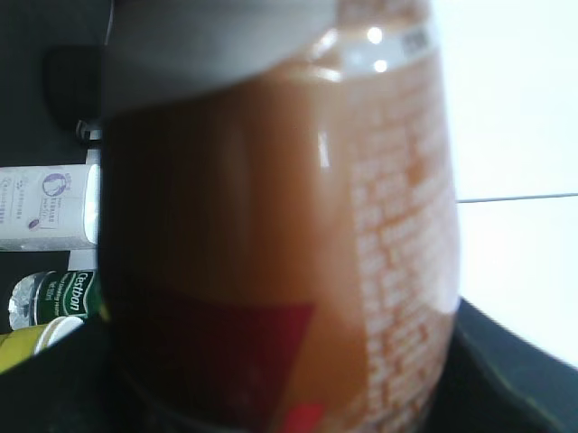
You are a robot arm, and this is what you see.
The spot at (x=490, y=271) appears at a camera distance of 474 mm.
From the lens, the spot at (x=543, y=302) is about 465 mm away.
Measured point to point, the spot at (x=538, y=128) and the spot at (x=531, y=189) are 71 mm apart.
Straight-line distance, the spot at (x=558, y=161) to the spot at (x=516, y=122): 61 mm.
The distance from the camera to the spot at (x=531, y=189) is 487 mm.
